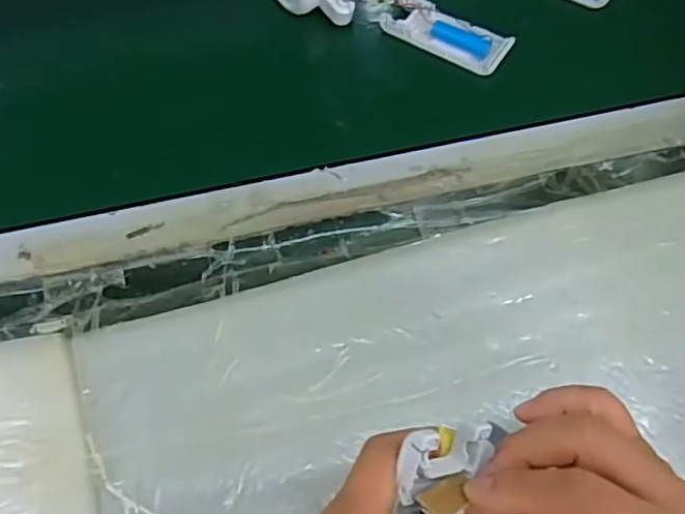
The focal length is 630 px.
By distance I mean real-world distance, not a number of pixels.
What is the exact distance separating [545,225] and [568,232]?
15 millimetres

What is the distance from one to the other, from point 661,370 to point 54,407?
0.370m

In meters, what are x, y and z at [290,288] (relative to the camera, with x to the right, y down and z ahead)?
(-0.035, 0.021, 0.420)

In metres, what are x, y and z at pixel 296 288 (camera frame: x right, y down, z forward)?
(-0.031, 0.021, 0.419)

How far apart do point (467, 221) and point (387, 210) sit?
0.181ft

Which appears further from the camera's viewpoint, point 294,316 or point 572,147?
point 572,147

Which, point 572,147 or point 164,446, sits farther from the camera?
point 572,147

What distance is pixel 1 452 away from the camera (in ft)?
1.226

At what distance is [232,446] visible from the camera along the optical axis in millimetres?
384

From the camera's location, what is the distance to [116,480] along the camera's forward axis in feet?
1.219

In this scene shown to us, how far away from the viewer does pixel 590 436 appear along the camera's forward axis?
0.833ft

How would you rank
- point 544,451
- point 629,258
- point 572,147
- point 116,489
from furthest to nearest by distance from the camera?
point 572,147 → point 629,258 → point 116,489 → point 544,451

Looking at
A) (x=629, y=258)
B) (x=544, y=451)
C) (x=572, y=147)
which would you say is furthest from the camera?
(x=572, y=147)

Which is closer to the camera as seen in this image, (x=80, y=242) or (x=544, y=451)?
(x=544, y=451)

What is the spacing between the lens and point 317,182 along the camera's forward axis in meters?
0.460

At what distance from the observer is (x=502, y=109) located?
51.4 centimetres

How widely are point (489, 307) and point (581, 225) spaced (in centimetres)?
8.4

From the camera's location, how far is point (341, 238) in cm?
43.9

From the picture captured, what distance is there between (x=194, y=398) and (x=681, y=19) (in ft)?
1.583

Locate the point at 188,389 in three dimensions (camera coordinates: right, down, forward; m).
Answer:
(-0.097, 0.083, 0.395)

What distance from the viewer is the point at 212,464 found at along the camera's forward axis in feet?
1.243

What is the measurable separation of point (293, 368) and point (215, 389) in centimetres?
5.0

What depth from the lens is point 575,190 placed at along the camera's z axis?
0.442 m
